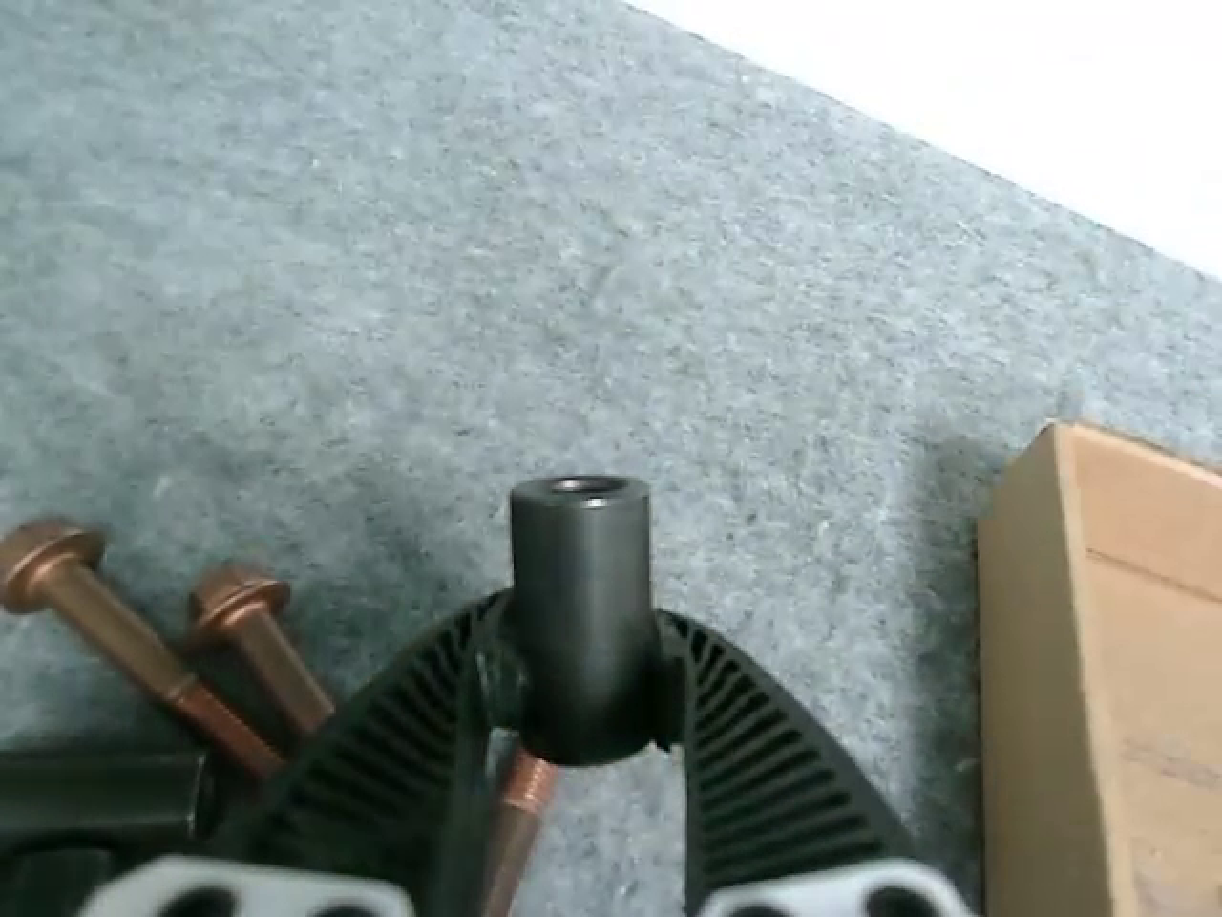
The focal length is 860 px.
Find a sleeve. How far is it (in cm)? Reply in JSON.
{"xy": [579, 614], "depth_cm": 11.1}
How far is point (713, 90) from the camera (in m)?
0.37
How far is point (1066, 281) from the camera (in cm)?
34.6
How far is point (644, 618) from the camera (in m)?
0.12
